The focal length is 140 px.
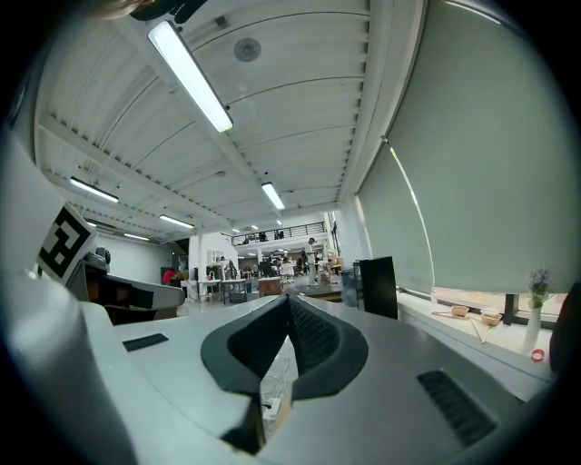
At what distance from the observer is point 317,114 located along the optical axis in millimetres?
1466

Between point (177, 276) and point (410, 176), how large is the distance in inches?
285.22

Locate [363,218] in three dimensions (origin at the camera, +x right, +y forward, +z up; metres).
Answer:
(1.699, 2.979, 0.258)

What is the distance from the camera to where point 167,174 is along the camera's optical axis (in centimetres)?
193.4

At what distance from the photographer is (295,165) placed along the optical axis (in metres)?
2.43

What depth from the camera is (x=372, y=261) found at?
1395 mm

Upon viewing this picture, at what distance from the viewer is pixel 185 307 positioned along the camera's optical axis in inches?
128.34

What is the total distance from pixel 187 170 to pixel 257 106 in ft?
5.46

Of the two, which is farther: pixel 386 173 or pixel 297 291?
pixel 297 291

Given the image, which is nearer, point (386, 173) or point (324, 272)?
point (386, 173)

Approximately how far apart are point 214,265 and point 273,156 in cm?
463.4

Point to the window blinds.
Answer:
(489, 183)

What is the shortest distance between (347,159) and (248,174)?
188.1 cm

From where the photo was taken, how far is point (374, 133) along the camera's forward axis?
1.46 m

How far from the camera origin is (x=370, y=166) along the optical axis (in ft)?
6.84

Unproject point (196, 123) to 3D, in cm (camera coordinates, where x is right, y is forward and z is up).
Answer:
(-118.7, 126.6, 132.9)

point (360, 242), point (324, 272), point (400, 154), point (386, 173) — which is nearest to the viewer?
point (400, 154)

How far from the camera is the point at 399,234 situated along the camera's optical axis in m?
1.65
